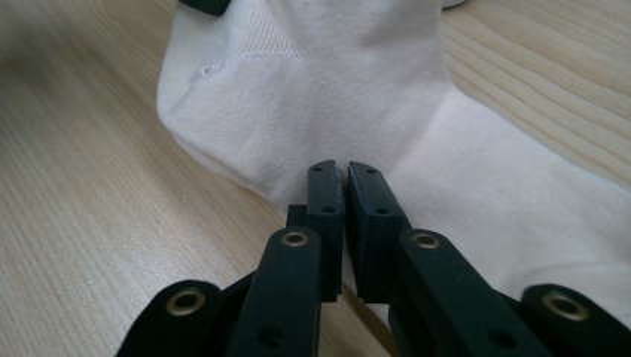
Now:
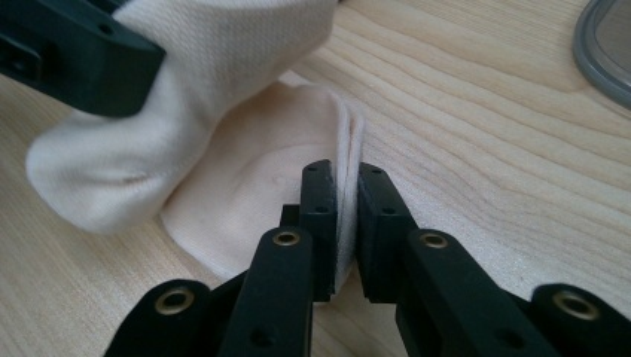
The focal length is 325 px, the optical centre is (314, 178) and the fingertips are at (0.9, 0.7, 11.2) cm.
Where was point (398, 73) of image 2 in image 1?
[525, 89]
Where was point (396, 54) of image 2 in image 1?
[523, 69]
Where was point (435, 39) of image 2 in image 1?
[563, 58]
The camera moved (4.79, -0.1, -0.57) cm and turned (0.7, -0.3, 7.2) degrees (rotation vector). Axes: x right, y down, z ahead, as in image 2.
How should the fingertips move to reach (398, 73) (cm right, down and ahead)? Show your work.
Same point in image 1: (525, 89)
Lens distortion: small
Without the rotation = (525, 89) rotated by (-0.7, 0.3, -7.2) degrees = (514, 67)
Parallax in x = 514 − 398 = 116 px
Pixels from centre = 514 − 314 = 200 px
Depth = (focal length × move right − pixels from centre × move ahead) / parallax = (325 × 4.79 − 200 × (-0.57)) / 116 = (1556.75 − (-114)) / 116 = 1670.75 / 116 = 14.4 cm
Right of the camera = (x − centre x) × depth / focal length = (398 − 314) × 14.4 / 325 = 3.7 cm
Down from the camera = (y − centre y) × depth / focal length = (73 − 178) × 14.4 / 325 = -4.7 cm
From the fingertips = (right, down, depth) − fingertips = (3.7, -4.7, 14.4) − (0.9, 0.7, 11.2) = (2.8, -5.4, 3.2) cm
Would the fingertips close on that exact spot? no
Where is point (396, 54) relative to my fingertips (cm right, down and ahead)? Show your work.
Same point in image 1: (523, 69)
Lens distortion: small
Without the rotation = (523, 69) rotated by (-0.7, 0.3, -7.2) degrees = (509, 48)
Parallax in x = 509 − 396 = 113 px
Pixels from centre = 509 − 314 = 195 px
Depth = (focal length × move right − pixels from centre × move ahead) / parallax = (325 × 4.79 − 195 × (-0.57)) / 113 = (1556.75 − (-111.15)) / 113 = 1667.9 / 113 = 14.8 cm
Right of the camera = (x − centre x) × depth / focal length = (396 − 314) × 14.8 / 325 = 3.7 cm
Down from the camera = (y − centre y) × depth / focal length = (54 − 178) × 14.8 / 325 = -5.6 cm
From the fingertips = (right, down, depth) − fingertips = (3.7, -5.6, 14.8) − (0.9, 0.7, 11.2) = (2.8, -6.3, 3.6) cm
Would the fingertips close on that exact spot? no
